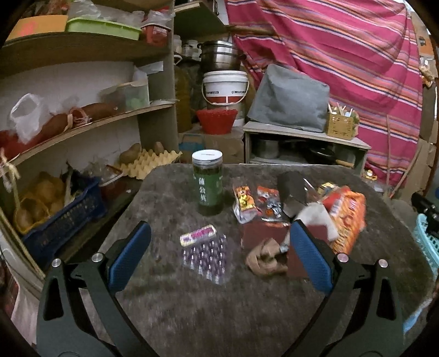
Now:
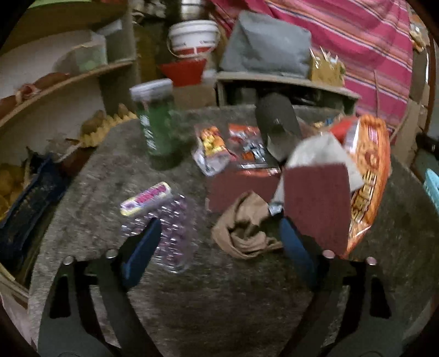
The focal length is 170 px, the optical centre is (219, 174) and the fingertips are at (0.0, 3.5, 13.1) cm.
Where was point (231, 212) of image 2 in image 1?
[258, 248]
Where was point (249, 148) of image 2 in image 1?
[271, 206]
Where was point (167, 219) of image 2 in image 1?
[215, 250]
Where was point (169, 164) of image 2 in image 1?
[212, 211]
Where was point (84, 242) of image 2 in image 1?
[147, 260]
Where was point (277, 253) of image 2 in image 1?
[282, 274]
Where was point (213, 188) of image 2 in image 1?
[245, 232]
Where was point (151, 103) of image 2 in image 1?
[207, 169]
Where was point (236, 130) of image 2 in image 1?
[262, 191]
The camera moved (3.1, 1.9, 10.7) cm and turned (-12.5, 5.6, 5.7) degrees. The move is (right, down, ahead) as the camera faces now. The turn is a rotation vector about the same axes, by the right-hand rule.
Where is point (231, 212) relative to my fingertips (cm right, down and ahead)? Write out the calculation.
In image 1: (258, 248)
Lens distortion: too large to triangulate
Estimated depth ≈ 13.7 cm
Right of the camera = (x - centre x) × depth / focal length = (231 - 219) × 13.7 / 170 = 1.0 cm
Down from the camera = (y - centre y) × depth / focal length = (212 - 174) × 13.7 / 170 = 3.1 cm
From the fingertips = (right, down, depth) - fingertips = (1.0, 3.1, 13.7) - (0.0, 3.5, 13.1) = (1.0, -0.4, 0.6) cm
Between the fingers? maybe
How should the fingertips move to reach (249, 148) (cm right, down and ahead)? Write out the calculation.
In image 1: (271, 206)
Lens distortion: too large to triangulate
Estimated depth ≈ 23.9 cm
Right of the camera ≈ 4.3 cm
Down from the camera ≈ -3.8 cm
From the fingertips = (right, down, depth) - fingertips = (4.3, -3.8, 23.9) - (0.0, 3.5, 13.1) = (4.3, -7.3, 10.8) cm
Between the fingers? no
